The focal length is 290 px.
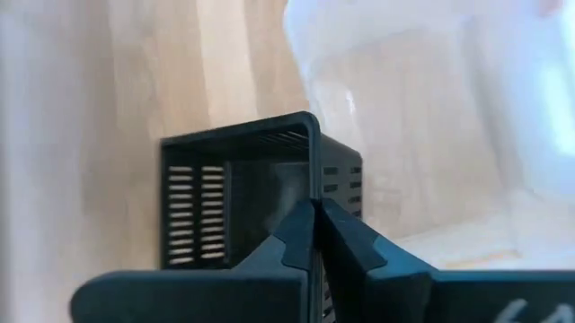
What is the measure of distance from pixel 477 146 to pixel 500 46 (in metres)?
0.090

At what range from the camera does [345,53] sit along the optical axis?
0.264 metres

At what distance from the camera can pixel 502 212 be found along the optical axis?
23.4cm

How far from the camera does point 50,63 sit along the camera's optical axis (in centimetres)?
30.6

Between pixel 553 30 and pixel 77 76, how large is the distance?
17.58 inches

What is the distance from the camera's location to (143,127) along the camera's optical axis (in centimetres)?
28.4

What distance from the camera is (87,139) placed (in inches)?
11.47

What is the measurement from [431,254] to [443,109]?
0.401 ft

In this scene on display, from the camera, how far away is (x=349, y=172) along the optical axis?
0.164 metres

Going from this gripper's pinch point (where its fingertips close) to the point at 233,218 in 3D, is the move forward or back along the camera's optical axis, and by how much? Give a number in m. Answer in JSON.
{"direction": "forward", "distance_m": 0.124}

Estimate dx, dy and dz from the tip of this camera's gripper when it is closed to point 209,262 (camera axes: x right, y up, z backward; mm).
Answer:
(-69, -54, -105)

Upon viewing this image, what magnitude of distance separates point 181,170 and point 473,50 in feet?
0.850

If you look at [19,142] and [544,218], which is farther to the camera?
[19,142]

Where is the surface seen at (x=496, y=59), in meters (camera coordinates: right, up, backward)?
(0.176, 0.089, -0.245)

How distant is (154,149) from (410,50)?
0.835 ft

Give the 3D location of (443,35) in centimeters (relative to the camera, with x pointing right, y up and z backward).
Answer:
(13.5, 11.3, -25.3)

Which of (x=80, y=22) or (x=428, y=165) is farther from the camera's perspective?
(x=80, y=22)

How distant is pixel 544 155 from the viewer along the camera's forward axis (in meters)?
0.233

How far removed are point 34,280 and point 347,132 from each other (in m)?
0.337

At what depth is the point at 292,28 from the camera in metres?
0.273

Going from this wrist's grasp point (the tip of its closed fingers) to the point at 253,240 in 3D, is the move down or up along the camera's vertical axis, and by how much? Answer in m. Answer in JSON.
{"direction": "down", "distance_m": 0.042}

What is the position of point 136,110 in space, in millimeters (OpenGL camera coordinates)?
(-153, 53, -287)

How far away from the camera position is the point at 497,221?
0.234m

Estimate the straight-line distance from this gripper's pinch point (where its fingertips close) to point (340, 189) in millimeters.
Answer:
35
